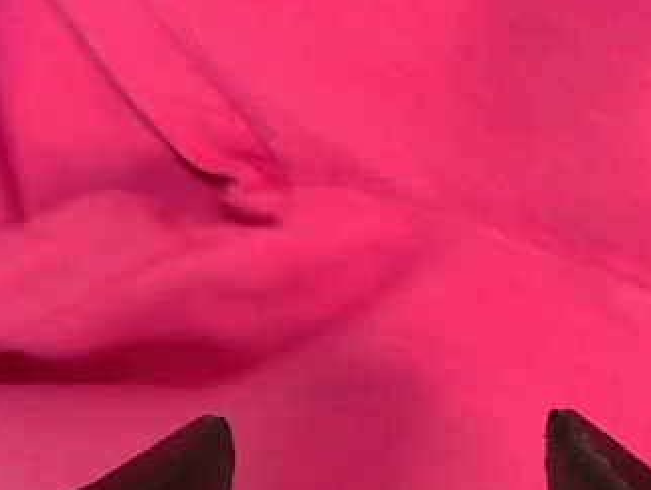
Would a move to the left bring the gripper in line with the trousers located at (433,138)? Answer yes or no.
No.
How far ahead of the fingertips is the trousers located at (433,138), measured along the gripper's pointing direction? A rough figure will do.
4 inches.
